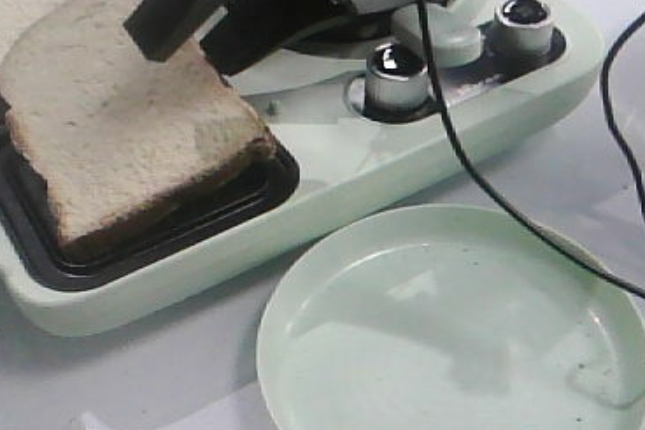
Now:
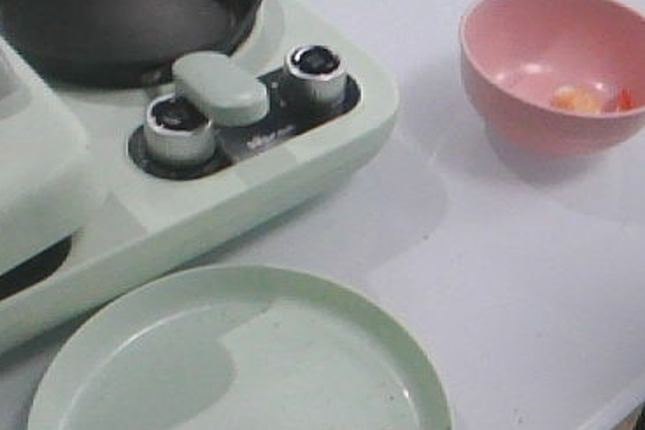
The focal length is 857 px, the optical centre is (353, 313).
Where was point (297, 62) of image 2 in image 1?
[507, 13]
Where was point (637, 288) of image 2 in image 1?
out of view
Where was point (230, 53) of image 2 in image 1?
[443, 5]
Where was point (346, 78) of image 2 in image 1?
[552, 28]
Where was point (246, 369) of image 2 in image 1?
[448, 301]
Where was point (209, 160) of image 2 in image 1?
[421, 105]
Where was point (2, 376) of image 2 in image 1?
[231, 298]
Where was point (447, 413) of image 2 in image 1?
out of view
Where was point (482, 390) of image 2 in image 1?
out of view
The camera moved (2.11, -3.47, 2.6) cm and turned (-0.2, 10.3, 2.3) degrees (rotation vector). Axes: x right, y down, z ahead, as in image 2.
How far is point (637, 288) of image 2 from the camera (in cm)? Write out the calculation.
Match in image 1: out of view, so can't triangulate
Depth ≈ 48.1 cm
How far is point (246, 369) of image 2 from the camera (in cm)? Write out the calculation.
Match in image 1: (448, 301)
Lens distortion: small
Without the rotation = (448, 301) rotated by (0.2, -10.3, -2.3) degrees = (293, 297)
Shift in y = 297 - 369 = -72 px
Pixels from centre = 297 - 313 = -16 px
Depth = (focal length * move down - pixels from centre * move ahead) / shift = (857 * (-3.47) - (-16) * 2.6) / (-72) = (-2973.79 - (-41.6)) / (-72) = -2932.19 / (-72) = 40.7 cm
